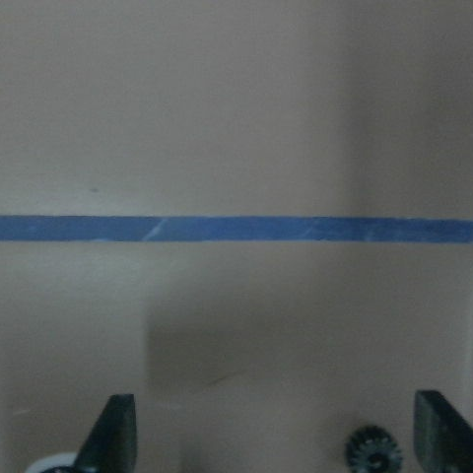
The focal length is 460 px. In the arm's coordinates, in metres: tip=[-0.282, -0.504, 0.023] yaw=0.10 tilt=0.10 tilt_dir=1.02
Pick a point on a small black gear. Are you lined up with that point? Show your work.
Small black gear: pixel (372, 452)
Where the gripper would land: (262, 374)
Error right in the picture ≈ 0.045 m
Error up in the picture ≈ -0.034 m
Picture right, in the arm's axes = (cos(yaw), sin(yaw)) = (cos(0.10), sin(0.10)) = (0.995, 0.100)
Picture up, in the arm's axes = (-sin(yaw), cos(yaw)) = (-0.100, 0.995)
Move = error right × picture right + error up × picture up = 0.045 × (0.995, 0.100) + (-0.034) × (-0.100, 0.995) = (0.048, -0.029) m
Goal = tip + move = (-0.282, -0.504) + (0.048, -0.029) = (-0.234, -0.533) m
Distance to move = √(0.048² + (-0.029)²) = 0.056 m
Lined up (within 0.02 m)? 0.056 ≥ 0.02, so no
